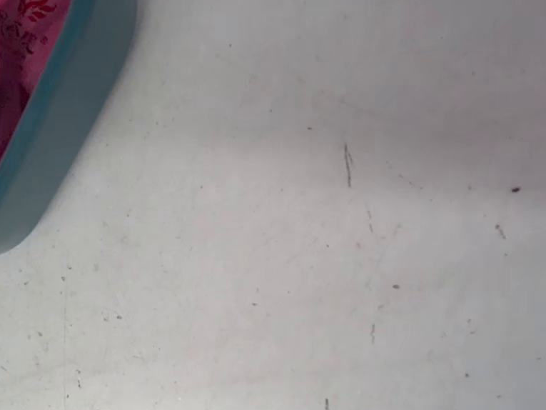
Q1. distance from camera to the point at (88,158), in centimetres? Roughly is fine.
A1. 20

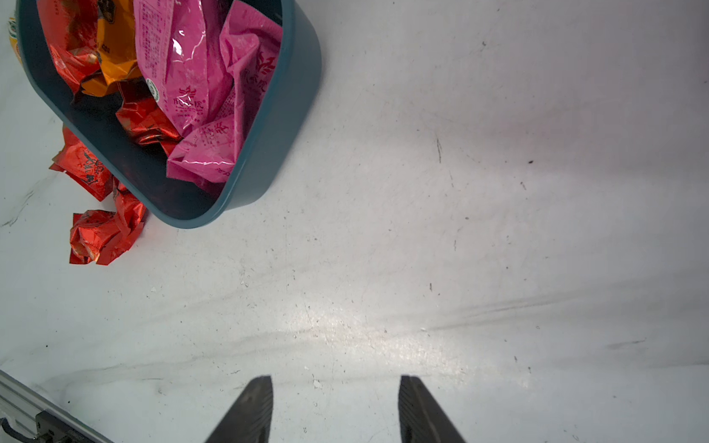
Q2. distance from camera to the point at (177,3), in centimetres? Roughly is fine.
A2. 16

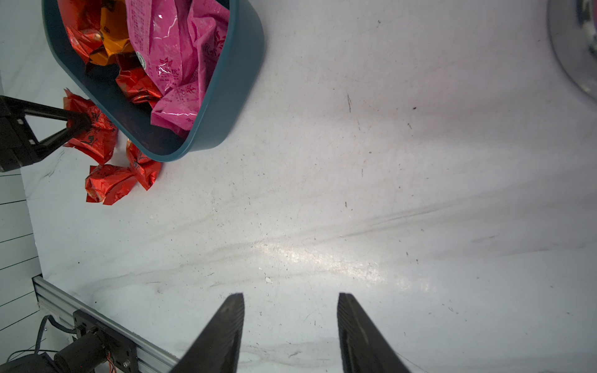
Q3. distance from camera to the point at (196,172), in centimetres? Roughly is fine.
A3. 26

